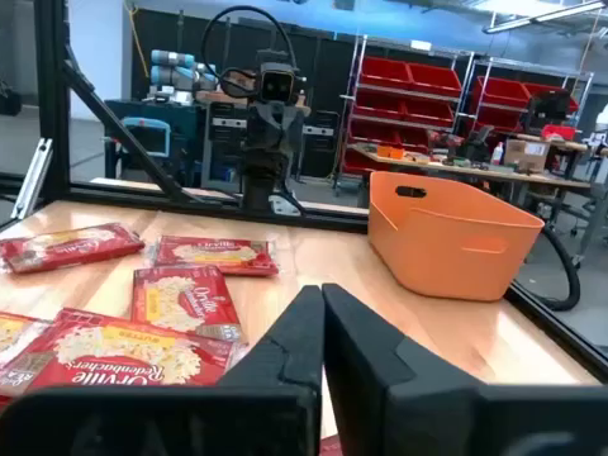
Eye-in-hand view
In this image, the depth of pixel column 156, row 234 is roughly 0.612 m.
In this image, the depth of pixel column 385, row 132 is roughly 3.875 m.
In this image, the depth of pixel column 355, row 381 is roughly 0.073 m.
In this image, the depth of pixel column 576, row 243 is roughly 3.654 m.
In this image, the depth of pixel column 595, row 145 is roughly 3.046 m.
